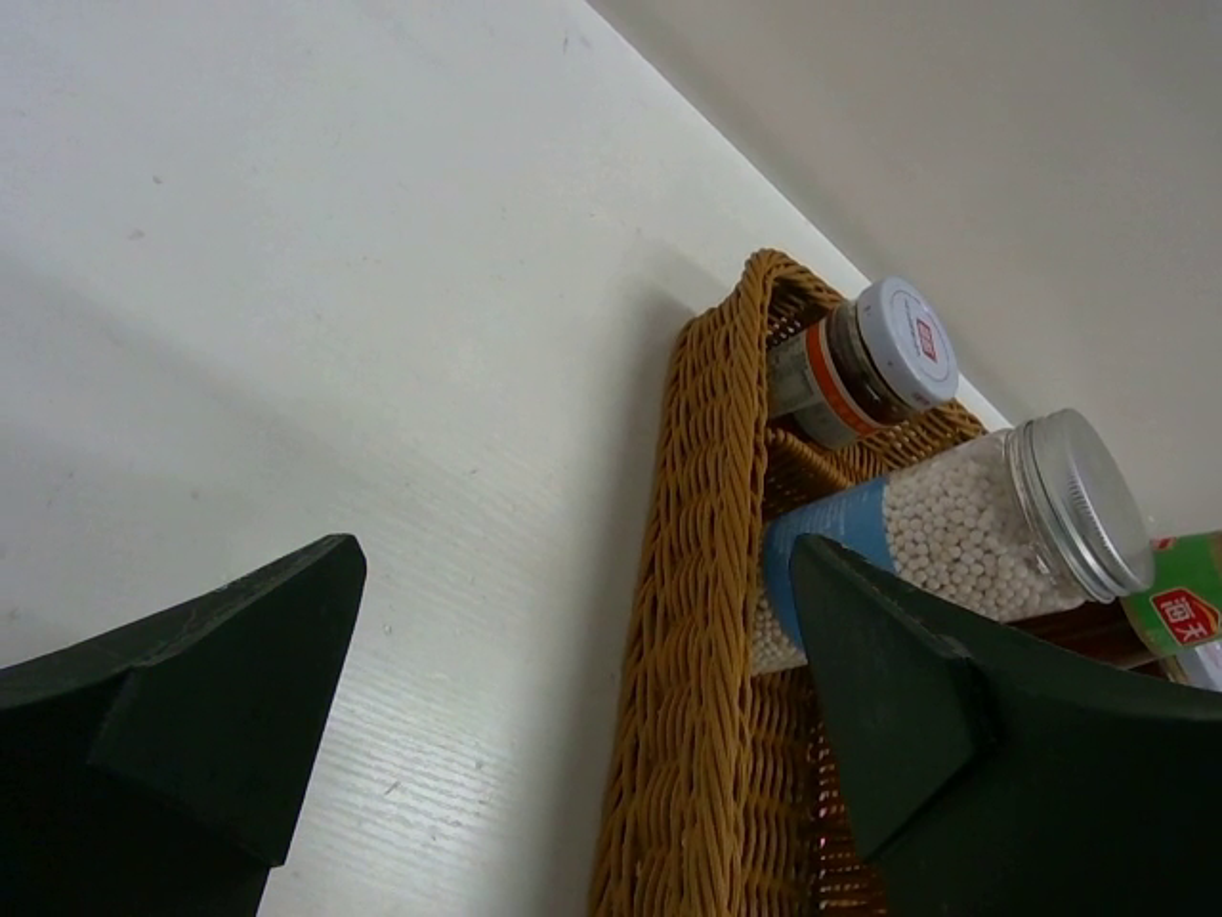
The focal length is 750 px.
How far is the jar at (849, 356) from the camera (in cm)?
33.3
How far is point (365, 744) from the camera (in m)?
0.211
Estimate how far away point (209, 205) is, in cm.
24.8
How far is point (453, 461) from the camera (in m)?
0.270
